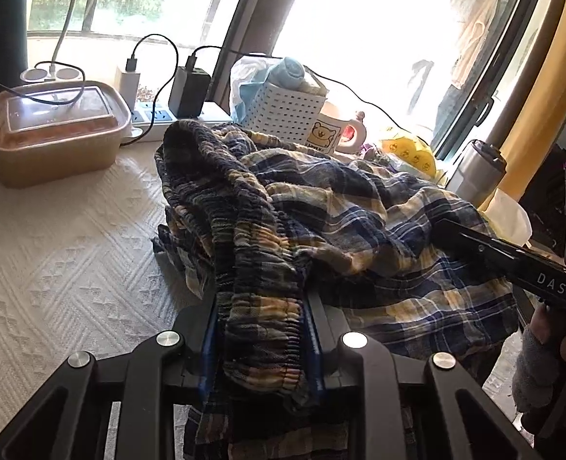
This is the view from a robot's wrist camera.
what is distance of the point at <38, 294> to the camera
About 0.162 meters.
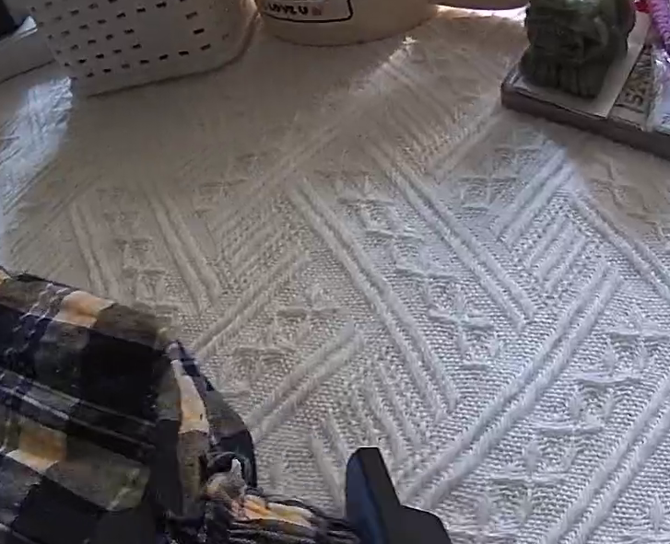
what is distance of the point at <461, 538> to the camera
About 0.114 meters.
